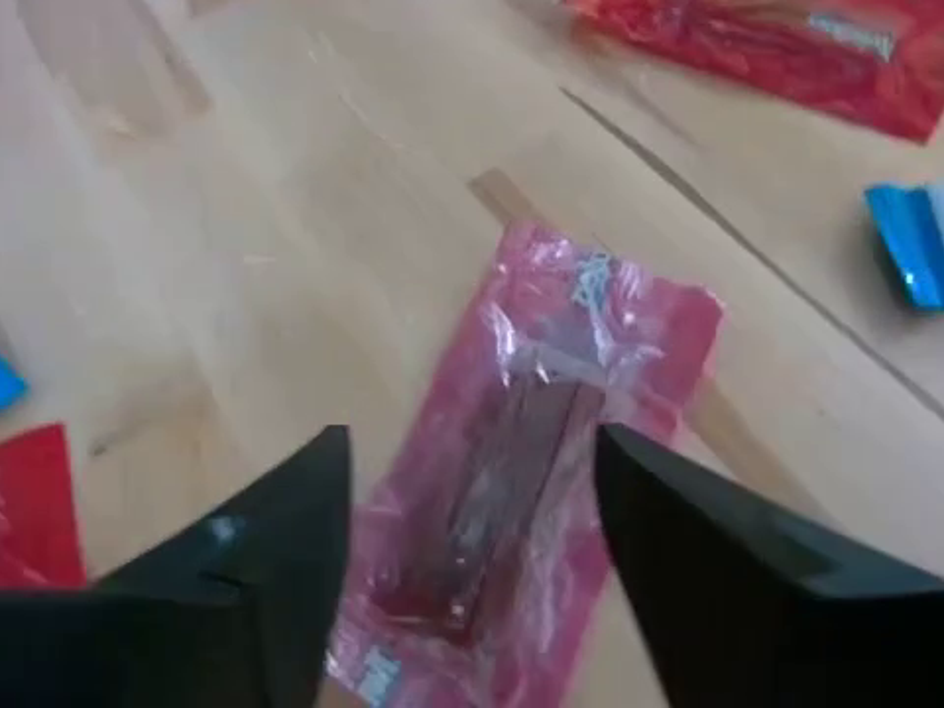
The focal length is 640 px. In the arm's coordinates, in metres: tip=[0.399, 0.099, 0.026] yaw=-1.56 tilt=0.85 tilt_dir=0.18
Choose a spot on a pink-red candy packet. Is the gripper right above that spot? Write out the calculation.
Pink-red candy packet: at (535, 457)
Going straight down, the gripper lands at: (509, 506)
Offset right in the image ≈ 0.007 m
Offset up in the image ≈ 0.011 m
Image right, in the arm's axes = (cos(yaw), sin(yaw)) = (cos(-1.56), sin(-1.56)) = (0.011, -1.000)
Image up, in the arm's axes = (-sin(yaw), cos(yaw)) = (1.000, 0.011)
Move = offset right * image right + offset up * image up = 0.007 * (0.011, -1.000) + 0.011 * (1.000, 0.011) = (0.011, -0.007) m
New position = tip + move = (0.399, 0.099) + (0.011, -0.007) = (0.410, 0.092) m
Length of the move = sqrt(0.011^2 + (-0.007)^2) = 0.013 m
Lined up (within 0.02 m)? 0.013 < 0.02, so yes
